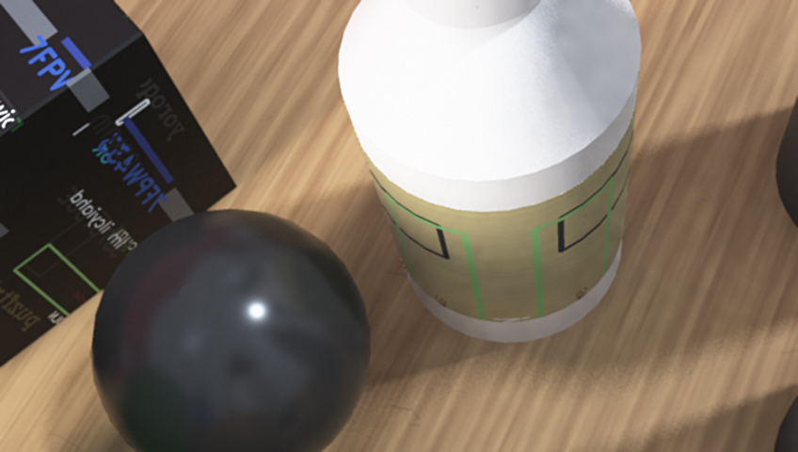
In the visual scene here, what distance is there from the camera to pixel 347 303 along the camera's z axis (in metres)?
0.228

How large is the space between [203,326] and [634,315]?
4.64 inches

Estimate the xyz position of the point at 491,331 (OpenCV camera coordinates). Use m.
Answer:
(0.024, 0.028, 0.261)

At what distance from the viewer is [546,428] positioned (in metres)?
0.254

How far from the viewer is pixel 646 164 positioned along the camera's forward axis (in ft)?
0.933

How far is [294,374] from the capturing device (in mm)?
213

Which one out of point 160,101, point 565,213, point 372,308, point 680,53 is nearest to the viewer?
point 565,213

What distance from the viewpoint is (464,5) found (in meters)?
0.168

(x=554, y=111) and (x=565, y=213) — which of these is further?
(x=565, y=213)

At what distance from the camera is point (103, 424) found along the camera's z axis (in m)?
0.274

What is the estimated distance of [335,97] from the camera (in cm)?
31.2

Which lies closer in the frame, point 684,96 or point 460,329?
point 460,329

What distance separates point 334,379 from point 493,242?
47 millimetres

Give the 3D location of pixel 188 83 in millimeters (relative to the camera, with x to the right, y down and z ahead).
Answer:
(-69, -47, 324)

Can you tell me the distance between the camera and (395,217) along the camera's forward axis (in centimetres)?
22.6

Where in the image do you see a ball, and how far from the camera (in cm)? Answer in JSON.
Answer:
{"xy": [231, 338], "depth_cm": 20.9}

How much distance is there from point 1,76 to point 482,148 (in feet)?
0.403

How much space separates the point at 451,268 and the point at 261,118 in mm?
109
